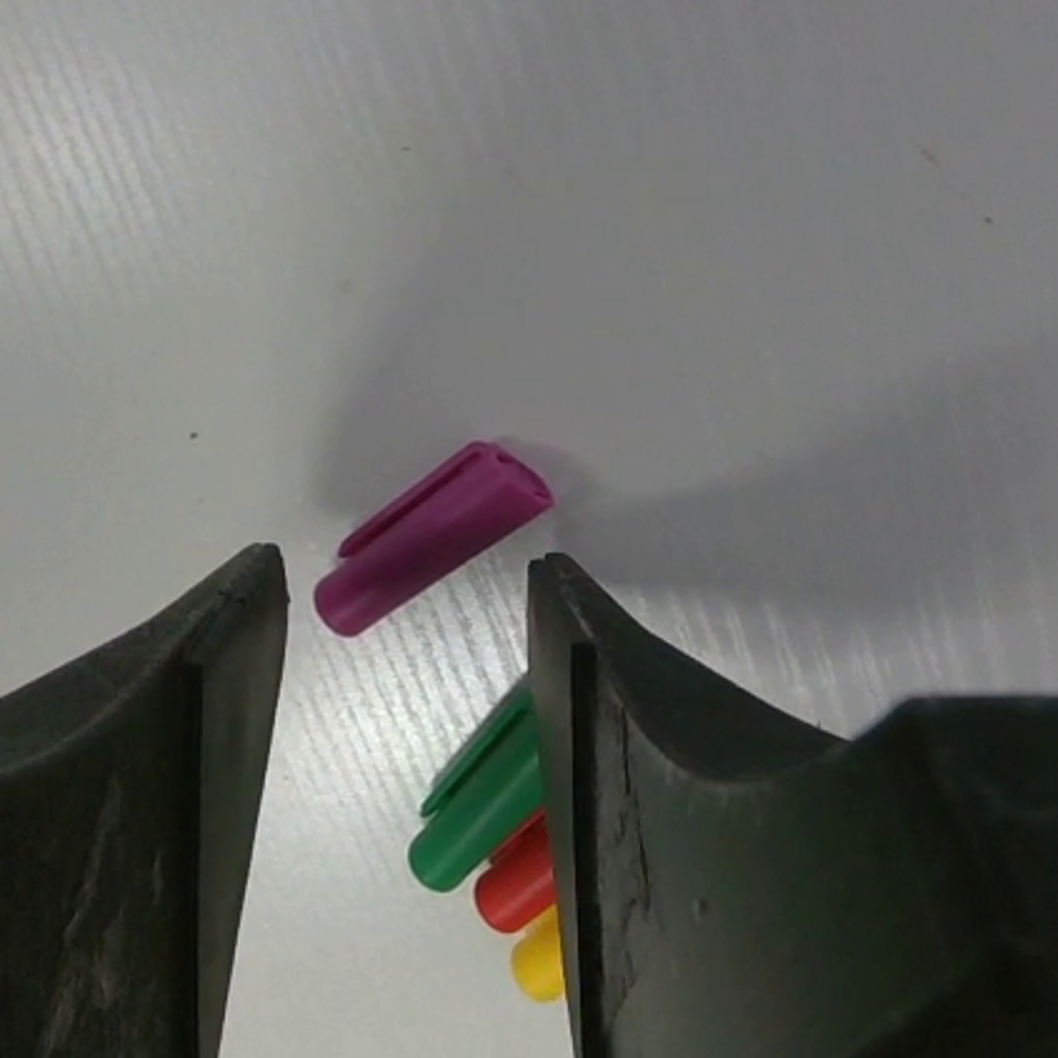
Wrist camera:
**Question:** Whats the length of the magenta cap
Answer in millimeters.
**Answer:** 41 millimetres.

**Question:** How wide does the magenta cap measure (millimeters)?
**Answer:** 14 millimetres.

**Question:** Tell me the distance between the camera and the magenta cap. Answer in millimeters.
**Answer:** 148 millimetres.

